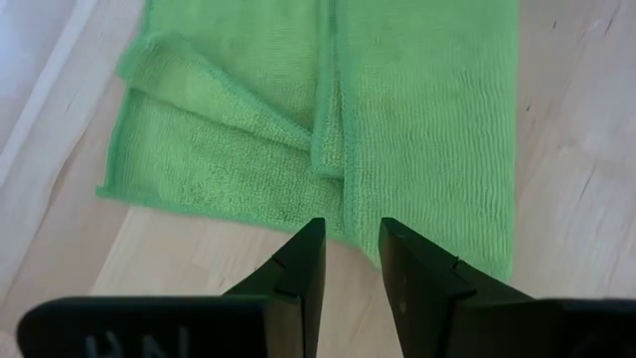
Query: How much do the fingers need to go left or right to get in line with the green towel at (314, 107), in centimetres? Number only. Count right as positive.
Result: -1.4
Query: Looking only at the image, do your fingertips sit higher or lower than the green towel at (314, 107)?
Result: Lower.
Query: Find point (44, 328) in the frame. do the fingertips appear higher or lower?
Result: Higher.
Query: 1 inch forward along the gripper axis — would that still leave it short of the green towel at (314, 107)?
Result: Yep.
